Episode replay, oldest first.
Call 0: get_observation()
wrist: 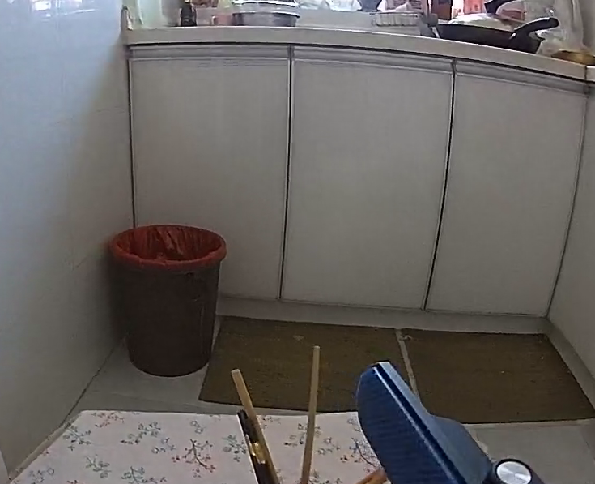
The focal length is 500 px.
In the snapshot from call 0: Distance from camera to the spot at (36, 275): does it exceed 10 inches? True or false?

true

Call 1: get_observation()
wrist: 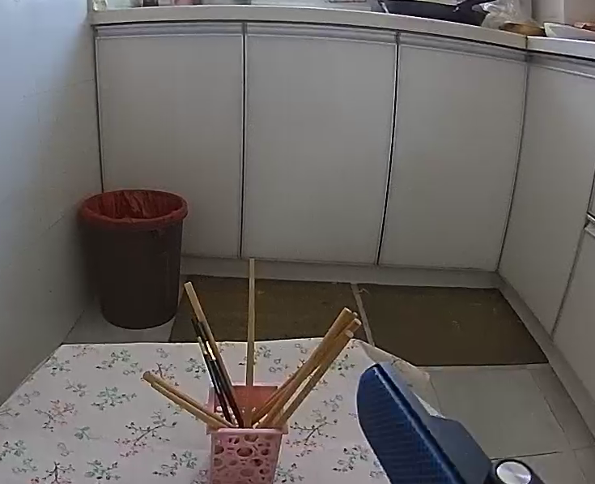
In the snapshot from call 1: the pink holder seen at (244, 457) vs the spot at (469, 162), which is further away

the spot at (469, 162)

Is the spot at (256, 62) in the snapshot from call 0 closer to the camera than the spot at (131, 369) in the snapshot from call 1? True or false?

false

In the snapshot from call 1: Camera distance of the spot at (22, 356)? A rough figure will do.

35 inches

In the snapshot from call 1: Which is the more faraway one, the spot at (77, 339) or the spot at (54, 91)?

the spot at (77, 339)

